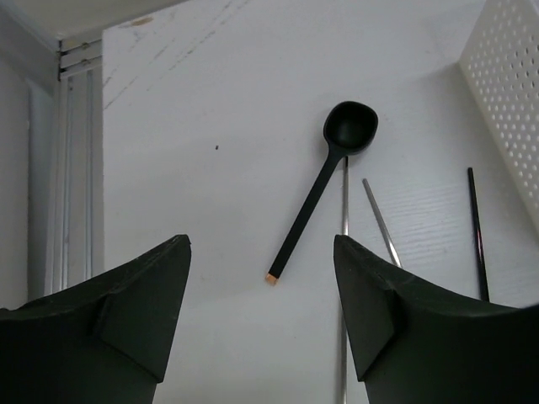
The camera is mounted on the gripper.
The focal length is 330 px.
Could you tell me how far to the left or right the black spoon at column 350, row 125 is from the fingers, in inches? right: 3.1 in
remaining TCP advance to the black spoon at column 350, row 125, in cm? 16.8 cm
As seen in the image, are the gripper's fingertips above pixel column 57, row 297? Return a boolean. true
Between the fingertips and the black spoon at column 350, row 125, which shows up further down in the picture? the fingertips
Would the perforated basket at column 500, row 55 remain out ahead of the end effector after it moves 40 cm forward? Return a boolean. false
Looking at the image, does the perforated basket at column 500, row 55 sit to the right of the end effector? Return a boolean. true
